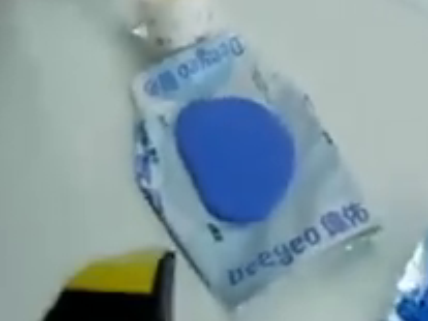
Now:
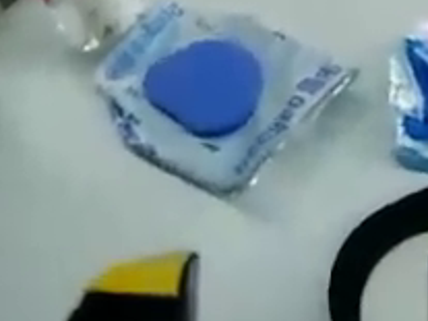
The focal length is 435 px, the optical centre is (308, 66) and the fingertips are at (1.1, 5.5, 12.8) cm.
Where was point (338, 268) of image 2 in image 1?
out of view
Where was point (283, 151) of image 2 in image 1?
[280, 286]
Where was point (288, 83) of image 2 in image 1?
[313, 206]
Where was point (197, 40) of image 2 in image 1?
[246, 97]
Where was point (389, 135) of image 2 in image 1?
[382, 306]
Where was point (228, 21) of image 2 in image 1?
[283, 91]
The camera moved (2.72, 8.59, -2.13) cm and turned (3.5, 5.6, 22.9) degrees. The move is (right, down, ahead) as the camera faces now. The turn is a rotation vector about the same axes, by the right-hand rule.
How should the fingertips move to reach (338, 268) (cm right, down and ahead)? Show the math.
Match in image 1: out of view, so can't triangulate
Depth by eye ≈ 17.8 cm
Right of the camera ≈ 1.3 cm
Down from the camera ≈ 9.0 cm
Offset = (right, down, depth) - fingertips = (1.3, 9.0, 17.8) - (1.1, 5.5, 12.8) = (0.2, 3.5, 5.0) cm
Between the fingers? no
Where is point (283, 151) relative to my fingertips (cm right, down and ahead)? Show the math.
Match in image 1: (280, 286)
Lens distortion: too large to triangulate
Depth by eye ≈ 25.3 cm
Right of the camera ≈ -1.5 cm
Down from the camera ≈ 5.1 cm
Offset = (right, down, depth) - fingertips = (-1.5, 5.1, 25.3) - (1.1, 5.5, 12.8) = (-2.6, -0.4, 12.5) cm
Between the fingers? no
